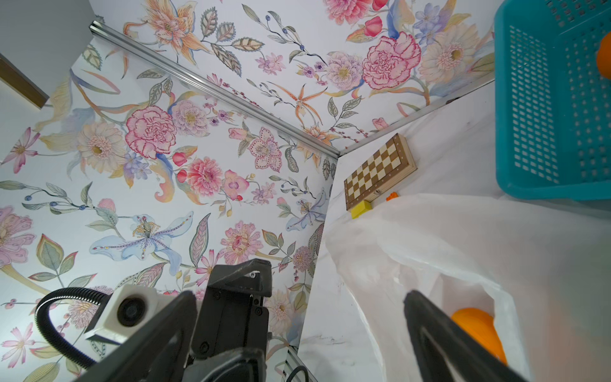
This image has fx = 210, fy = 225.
[request] From where the camera sits, is the wooden chessboard at pixel (391, 163) closer or farther than the orange at pixel (472, 319)?
[reply] Farther.
[request] To bring the orange at pixel (472, 319) over to the wooden chessboard at pixel (391, 163), does the robot need to move it down or up in the image?
[reply] Up.
[request] Which side of the image should the orange at pixel (472, 319) move toward to become horizontally centred?
[reply] Left.
